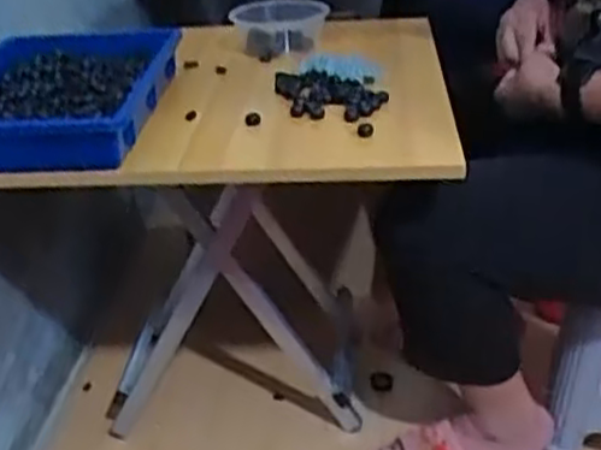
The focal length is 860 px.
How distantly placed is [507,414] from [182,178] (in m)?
0.603

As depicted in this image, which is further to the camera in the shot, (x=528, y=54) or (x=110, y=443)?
(x=110, y=443)

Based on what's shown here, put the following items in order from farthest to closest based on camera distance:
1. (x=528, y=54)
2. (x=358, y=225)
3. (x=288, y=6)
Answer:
1. (x=358, y=225)
2. (x=288, y=6)
3. (x=528, y=54)

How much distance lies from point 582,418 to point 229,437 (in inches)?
20.11

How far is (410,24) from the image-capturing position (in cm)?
132.1

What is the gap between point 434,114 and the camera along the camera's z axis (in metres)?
1.031

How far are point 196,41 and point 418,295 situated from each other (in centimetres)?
58.2

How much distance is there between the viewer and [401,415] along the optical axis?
4.532 feet

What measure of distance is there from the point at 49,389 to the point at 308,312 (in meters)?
0.433

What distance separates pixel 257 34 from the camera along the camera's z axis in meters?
1.301

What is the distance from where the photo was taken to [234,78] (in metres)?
1.173

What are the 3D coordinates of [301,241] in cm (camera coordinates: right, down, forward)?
(0.2, 2.9, 154.3)

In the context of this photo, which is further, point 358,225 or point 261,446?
point 358,225

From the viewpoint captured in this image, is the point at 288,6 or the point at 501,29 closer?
the point at 501,29

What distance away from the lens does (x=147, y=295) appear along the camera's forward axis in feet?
6.400

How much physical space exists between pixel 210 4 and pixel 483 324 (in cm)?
127.6

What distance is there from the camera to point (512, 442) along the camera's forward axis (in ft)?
4.069

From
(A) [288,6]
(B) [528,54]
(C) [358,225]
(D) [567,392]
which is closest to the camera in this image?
(B) [528,54]

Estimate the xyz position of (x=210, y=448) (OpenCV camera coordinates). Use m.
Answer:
(-0.137, 0.339, 1.305)

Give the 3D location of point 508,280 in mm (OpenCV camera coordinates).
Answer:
(238, 64, 997)

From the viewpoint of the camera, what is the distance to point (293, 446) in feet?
4.219

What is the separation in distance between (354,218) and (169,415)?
1.492ft

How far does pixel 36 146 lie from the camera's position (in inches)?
35.19
